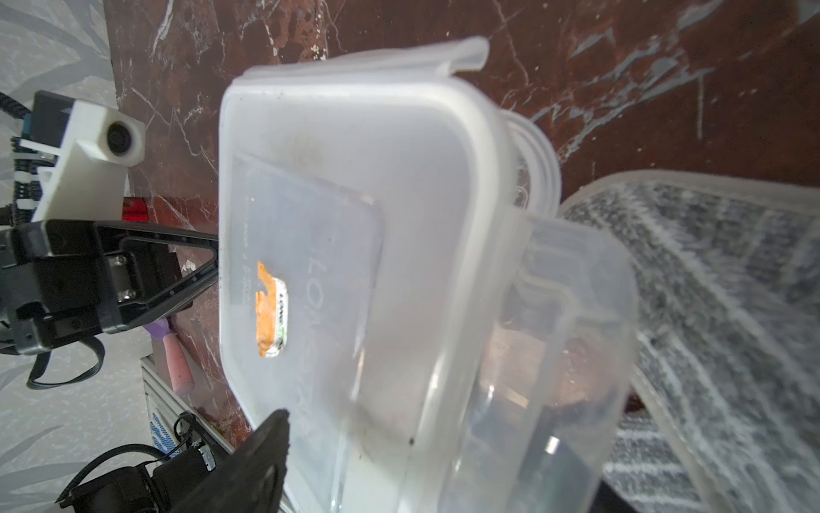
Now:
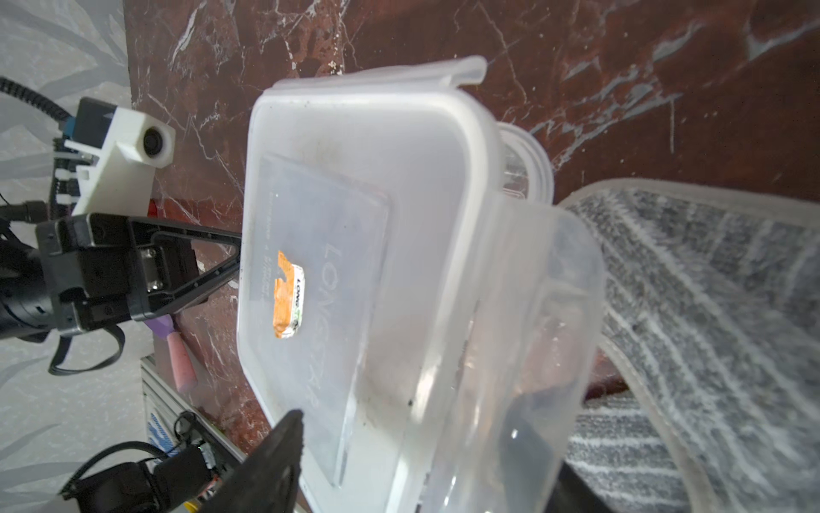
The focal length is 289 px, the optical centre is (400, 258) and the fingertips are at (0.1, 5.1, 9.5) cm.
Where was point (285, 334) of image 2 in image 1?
[269, 354]
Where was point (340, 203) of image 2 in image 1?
[322, 211]
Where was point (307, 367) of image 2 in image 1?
[295, 390]
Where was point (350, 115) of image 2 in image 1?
[330, 109]
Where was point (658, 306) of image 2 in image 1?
[682, 320]
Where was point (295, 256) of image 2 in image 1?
[276, 268]
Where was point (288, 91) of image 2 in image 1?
[258, 81]
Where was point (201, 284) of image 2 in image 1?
[178, 292]
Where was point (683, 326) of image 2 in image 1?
[713, 344]
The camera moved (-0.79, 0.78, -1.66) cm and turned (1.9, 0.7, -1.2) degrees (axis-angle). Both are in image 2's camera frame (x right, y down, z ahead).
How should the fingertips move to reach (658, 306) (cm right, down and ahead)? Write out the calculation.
Same point in image 1: (682, 320)
Lens distortion: small
Without the rotation = (682, 320) rotated by (-1.9, -0.7, 1.2) degrees = (676, 335)
Disparity in y = 335 - 306 = 29 px
Pixels from centre = 335 - 258 = 77 px
Depth = (focal length * move down - pixels from centre * move ahead) / disparity = (289 * 0.78 - 77 * (-1.66)) / 29 = (225.42 - (-127.82)) / 29 = 353.24 / 29 = 12.2 cm
Right of the camera = (x - centre x) * depth / focal length = (658 - 400) * 12.2 / 289 = 10.9 cm
Down from the camera = (y - centre y) * depth / focal length = (306 - 258) * 12.2 / 289 = 2.0 cm
Offset = (right, down, depth) - fingertips = (10.9, 2.0, 12.2) - (0.1, 5.1, 9.5) = (10.8, -3.1, 2.7) cm
Would the fingertips close on that exact spot? no
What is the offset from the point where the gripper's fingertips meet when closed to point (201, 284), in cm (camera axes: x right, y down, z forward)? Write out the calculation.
Same point in image 1: (178, 292)
Lens distortion: small
Without the rotation = (178, 292) rotated by (-1.9, -0.7, 1.2) degrees = (171, 297)
Disparity in x = 171 - 201 = -30 px
Pixels from centre = 171 - 400 = -229 px
Depth = (focal length * move right - pixels from centre * move ahead) / disparity = (289 * (-0.79) - (-229) * (-1.66)) / (-30) = (-228.31 - 380.14) / (-30) = -608.45 / (-30) = 20.3 cm
Right of the camera = (x - centre x) * depth / focal length = (201 - 400) * 20.3 / 289 = -14.0 cm
Down from the camera = (y - centre y) * depth / focal length = (284 - 258) * 20.3 / 289 = 1.8 cm
Offset = (right, down, depth) - fingertips = (-14.0, 1.8, 20.3) - (0.1, 5.1, 9.5) = (-14.1, -3.3, 10.8) cm
Would the fingertips close on that exact spot? no
